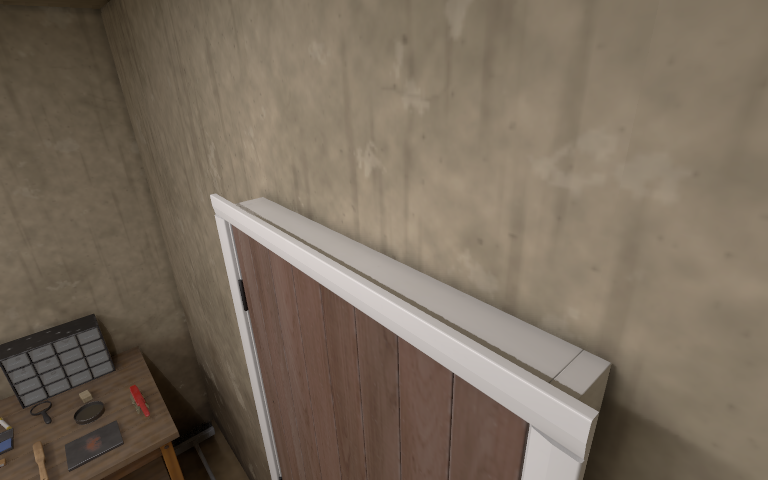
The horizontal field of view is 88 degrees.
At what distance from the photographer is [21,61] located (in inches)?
68.67

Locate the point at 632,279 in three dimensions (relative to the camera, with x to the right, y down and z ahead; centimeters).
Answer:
(24.2, 3.8, 39.0)

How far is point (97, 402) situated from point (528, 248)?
2324mm

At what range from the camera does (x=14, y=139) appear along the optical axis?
1800mm

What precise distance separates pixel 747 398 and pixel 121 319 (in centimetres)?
270.1

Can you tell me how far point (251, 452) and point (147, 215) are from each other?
1.42 m

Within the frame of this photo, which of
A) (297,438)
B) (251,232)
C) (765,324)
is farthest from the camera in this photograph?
(297,438)

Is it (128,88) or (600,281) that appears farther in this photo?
(128,88)

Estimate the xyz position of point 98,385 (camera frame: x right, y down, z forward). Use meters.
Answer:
(-1.506, 0.768, 2.112)

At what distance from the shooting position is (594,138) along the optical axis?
0.38 m

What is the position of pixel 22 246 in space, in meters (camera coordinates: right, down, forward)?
(-1.738, 0.031, 1.925)

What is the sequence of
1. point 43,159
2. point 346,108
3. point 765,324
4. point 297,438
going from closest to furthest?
point 765,324 → point 346,108 → point 297,438 → point 43,159

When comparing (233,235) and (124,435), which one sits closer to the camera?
(233,235)

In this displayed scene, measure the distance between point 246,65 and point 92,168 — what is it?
5.325 ft

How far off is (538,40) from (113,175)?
230.4 centimetres

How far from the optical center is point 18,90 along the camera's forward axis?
1764 millimetres

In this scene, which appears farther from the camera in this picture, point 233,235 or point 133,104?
point 133,104

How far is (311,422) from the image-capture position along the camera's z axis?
922 mm

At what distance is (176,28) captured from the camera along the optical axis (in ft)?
3.80

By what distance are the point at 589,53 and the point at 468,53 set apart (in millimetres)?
137

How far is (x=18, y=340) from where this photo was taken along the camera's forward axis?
6.554 ft

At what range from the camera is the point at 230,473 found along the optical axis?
2516 millimetres

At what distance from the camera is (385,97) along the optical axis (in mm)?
579
